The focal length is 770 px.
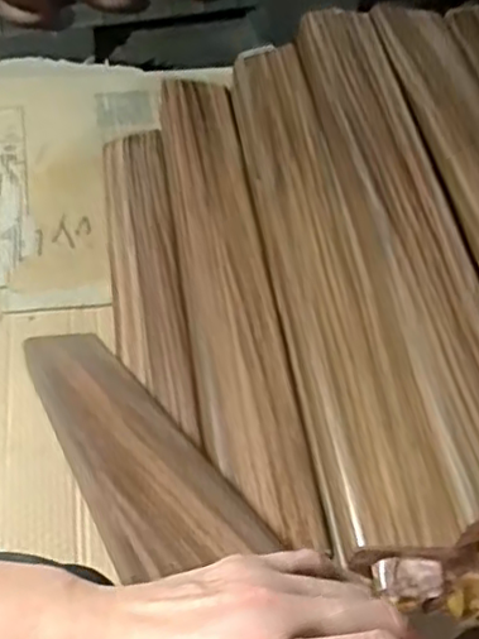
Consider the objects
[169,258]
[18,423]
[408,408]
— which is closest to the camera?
[408,408]

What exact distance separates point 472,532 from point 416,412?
0.111m

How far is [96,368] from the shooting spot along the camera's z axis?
687 millimetres

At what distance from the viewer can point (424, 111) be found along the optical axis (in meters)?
0.819

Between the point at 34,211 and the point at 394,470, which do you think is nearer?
the point at 394,470

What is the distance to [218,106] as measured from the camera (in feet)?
3.158

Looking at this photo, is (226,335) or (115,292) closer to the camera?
(226,335)

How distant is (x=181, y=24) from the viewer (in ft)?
5.372

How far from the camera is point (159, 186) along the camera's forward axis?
957 millimetres

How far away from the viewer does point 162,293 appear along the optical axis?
2.742ft

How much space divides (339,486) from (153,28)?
1.273m

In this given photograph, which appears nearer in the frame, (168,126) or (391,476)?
(391,476)

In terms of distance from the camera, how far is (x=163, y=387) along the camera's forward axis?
30.00 inches

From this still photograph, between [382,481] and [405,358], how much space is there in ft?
0.365

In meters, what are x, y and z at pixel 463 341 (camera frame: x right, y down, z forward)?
(0.178, 0.021, 0.642)

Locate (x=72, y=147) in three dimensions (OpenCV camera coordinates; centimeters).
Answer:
(-23.4, -23.6, 109.2)

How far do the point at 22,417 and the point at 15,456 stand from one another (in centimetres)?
4.2

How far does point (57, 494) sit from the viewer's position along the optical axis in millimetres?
728

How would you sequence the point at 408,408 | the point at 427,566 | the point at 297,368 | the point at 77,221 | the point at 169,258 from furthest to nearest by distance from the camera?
the point at 77,221 → the point at 169,258 → the point at 297,368 → the point at 408,408 → the point at 427,566

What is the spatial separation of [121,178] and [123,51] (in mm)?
708

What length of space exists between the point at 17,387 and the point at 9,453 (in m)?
0.080

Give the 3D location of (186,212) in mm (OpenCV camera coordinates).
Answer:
(-61, -116, 880)

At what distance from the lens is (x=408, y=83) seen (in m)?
0.846
